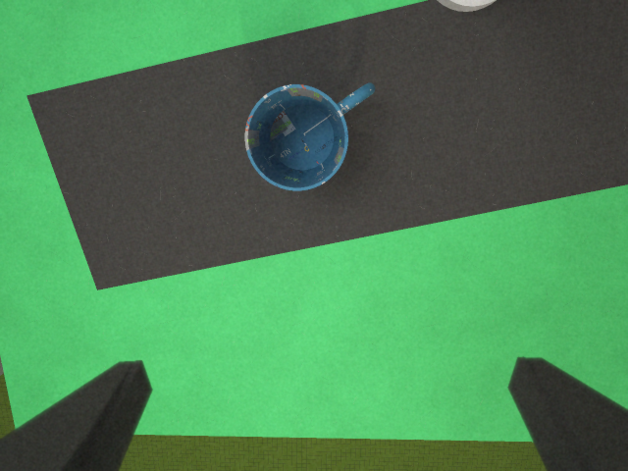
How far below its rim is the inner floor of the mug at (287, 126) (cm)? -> 9 cm.
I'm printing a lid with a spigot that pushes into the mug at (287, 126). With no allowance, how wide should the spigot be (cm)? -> 8 cm.
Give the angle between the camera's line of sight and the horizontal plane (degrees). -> 76 degrees.
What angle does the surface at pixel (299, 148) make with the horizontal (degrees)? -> 0 degrees.
